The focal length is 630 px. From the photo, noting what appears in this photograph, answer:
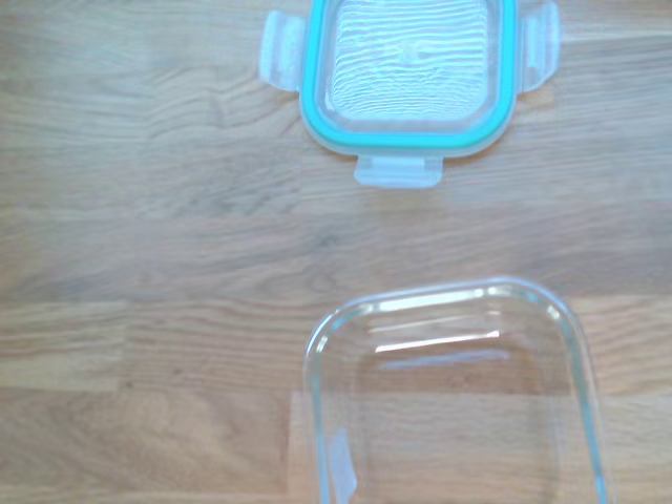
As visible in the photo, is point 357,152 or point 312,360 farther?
point 357,152

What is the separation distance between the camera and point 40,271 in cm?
38.5

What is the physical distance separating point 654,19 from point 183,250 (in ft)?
1.021

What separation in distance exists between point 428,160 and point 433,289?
7.8 centimetres

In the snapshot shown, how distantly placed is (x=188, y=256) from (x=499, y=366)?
18.8cm

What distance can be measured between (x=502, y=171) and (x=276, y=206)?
13.3 cm

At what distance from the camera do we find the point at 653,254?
1.104 feet

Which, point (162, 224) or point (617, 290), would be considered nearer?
point (617, 290)

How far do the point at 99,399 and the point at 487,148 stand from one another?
264mm

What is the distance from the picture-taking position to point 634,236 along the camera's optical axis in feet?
1.117

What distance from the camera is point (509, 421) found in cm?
32.3

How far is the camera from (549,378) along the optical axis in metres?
0.326

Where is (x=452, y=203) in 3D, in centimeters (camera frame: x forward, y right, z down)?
(36.0, 6.1, -3.0)

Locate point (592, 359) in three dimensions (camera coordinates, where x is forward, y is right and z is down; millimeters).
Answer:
(326, 127, 53)

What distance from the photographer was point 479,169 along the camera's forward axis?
36.4 cm

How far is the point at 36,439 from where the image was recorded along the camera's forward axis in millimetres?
357

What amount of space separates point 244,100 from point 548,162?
0.189 metres

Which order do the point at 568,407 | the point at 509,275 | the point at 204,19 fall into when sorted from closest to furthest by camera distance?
the point at 568,407 < the point at 509,275 < the point at 204,19

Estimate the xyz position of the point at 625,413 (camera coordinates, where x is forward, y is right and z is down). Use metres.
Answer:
(0.317, 0.140, 0.078)

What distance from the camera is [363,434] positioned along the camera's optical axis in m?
0.331

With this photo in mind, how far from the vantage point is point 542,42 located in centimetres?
38.1

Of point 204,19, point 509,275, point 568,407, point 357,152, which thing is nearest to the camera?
point 568,407

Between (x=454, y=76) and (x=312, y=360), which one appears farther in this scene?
(x=454, y=76)
